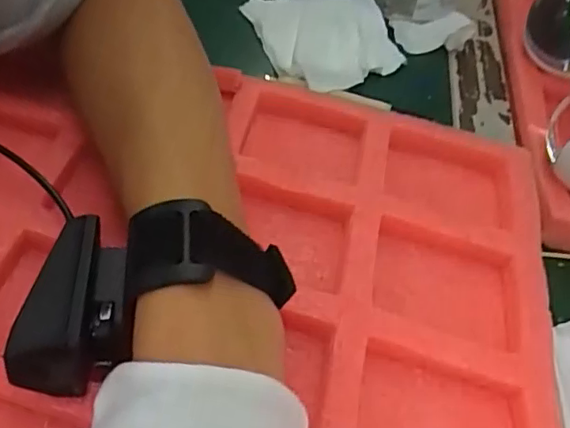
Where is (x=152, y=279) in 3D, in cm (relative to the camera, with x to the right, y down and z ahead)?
(-4.4, 2.1, 19.1)

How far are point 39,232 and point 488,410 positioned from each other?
202 mm

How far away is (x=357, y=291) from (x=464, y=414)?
63mm

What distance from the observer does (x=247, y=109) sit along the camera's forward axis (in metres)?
0.349

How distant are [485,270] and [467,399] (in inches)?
2.76

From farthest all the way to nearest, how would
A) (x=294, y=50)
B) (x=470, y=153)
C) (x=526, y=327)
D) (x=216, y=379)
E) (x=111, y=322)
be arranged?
(x=294, y=50), (x=470, y=153), (x=526, y=327), (x=111, y=322), (x=216, y=379)

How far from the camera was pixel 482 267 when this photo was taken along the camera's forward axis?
30.2cm

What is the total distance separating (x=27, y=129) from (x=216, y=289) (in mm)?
182

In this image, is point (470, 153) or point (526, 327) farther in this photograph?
point (470, 153)

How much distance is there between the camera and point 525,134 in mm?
414

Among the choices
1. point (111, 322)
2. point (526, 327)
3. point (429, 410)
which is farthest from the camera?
point (526, 327)

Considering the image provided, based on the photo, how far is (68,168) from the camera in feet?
0.997

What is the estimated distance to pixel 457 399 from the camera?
0.254m

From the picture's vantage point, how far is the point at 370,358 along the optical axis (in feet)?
0.839

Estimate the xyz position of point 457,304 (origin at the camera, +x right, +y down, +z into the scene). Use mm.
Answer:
(76, 40, 281)

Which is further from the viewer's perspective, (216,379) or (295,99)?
(295,99)

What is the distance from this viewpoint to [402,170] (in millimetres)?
331

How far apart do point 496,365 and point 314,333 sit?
0.251 feet

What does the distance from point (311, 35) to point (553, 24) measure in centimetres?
17.3

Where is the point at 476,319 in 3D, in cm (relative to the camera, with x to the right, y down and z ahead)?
(8.3, 4.6, 27.7)

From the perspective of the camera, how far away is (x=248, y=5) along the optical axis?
0.447 metres

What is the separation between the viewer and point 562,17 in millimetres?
432

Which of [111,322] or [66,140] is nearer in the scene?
[111,322]
